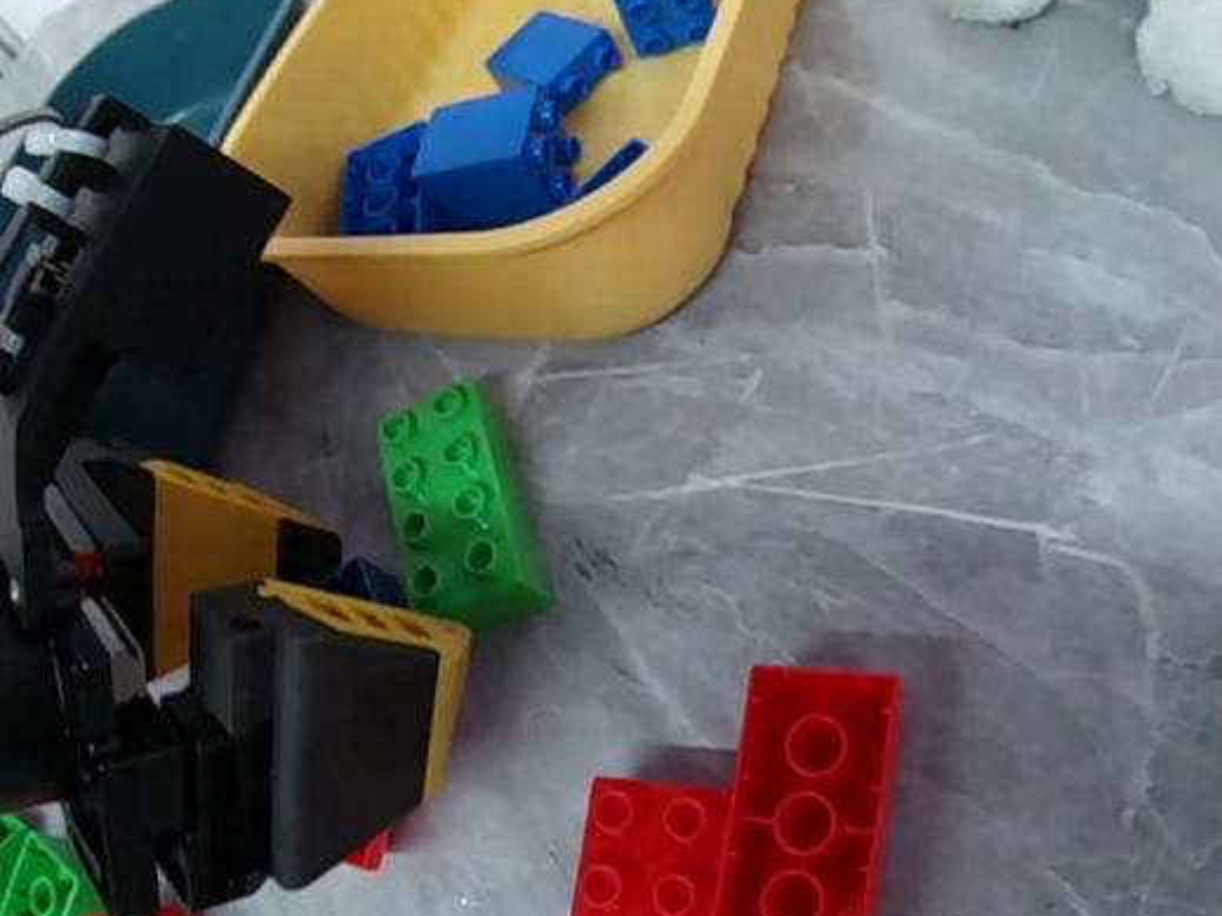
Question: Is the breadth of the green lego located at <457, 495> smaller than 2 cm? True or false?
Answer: False

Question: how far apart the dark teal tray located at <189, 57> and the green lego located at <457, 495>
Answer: 29.5 cm

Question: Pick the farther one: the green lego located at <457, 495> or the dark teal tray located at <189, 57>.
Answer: The dark teal tray

